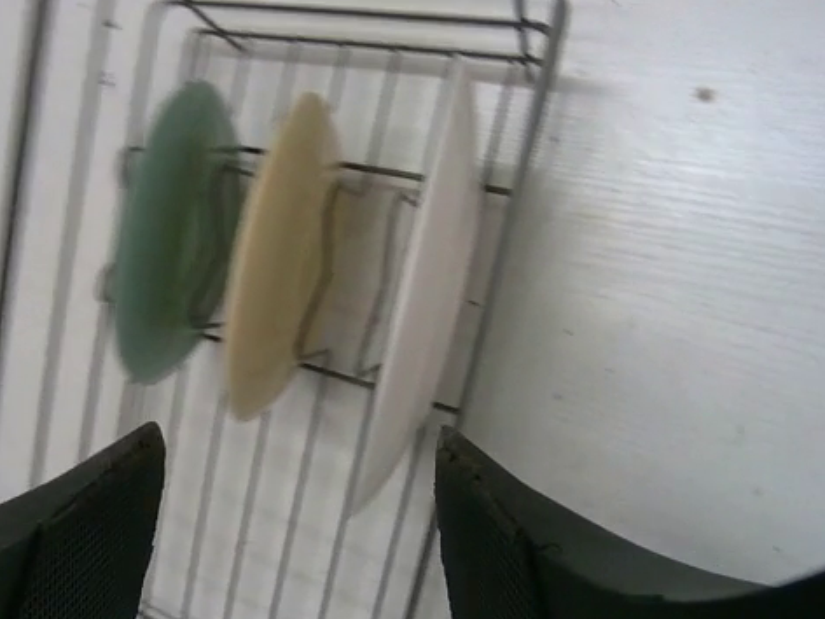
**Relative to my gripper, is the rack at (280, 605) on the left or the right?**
Left, as far as I can tell.

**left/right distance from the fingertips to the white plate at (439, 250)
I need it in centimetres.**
My estimate is 4.2cm right.

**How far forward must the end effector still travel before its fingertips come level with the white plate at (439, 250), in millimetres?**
83mm along the approach axis.

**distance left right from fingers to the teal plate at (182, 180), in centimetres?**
Should be 5.6cm left.

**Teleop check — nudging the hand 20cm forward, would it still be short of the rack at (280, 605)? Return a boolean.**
false

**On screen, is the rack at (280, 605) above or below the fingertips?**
The rack at (280, 605) appears below the fingertips in the 2D image.

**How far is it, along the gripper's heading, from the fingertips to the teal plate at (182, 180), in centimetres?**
About 16.4cm along the axis.

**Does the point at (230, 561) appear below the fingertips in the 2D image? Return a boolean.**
True.

